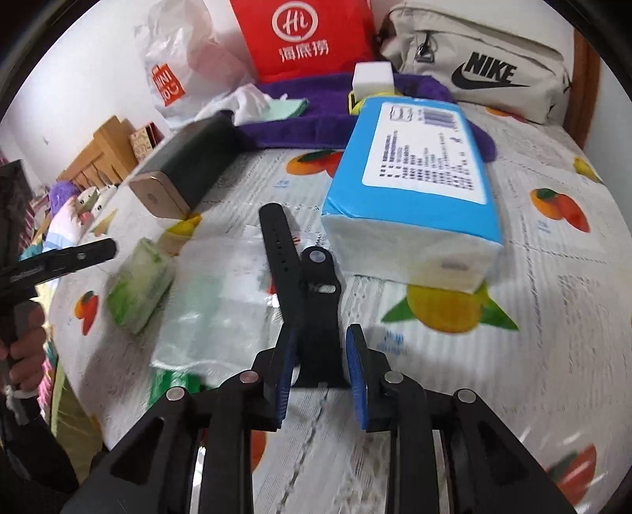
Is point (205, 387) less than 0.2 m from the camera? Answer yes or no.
Yes.
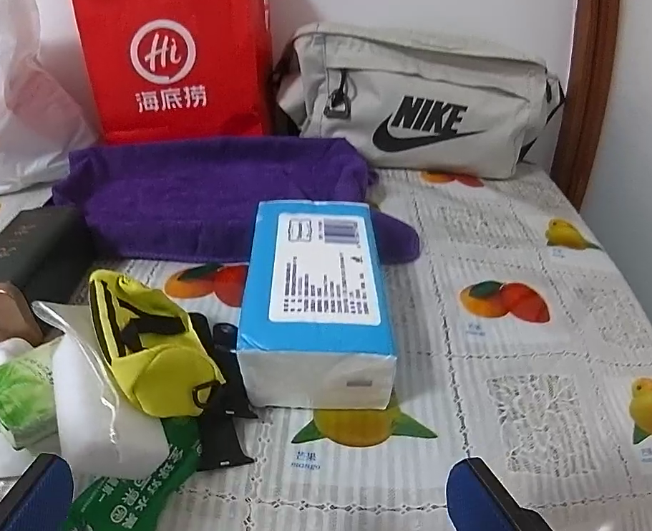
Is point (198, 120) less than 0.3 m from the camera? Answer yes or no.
No.
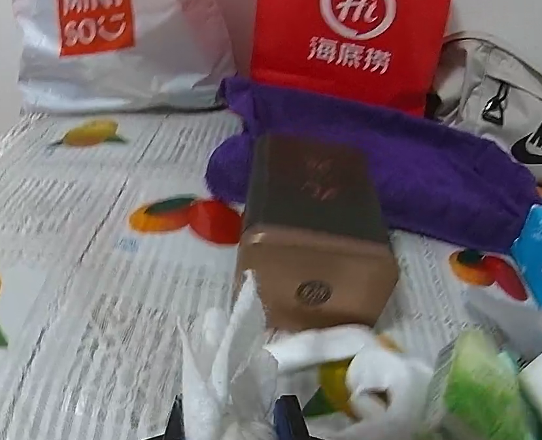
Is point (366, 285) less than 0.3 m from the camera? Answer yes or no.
Yes.
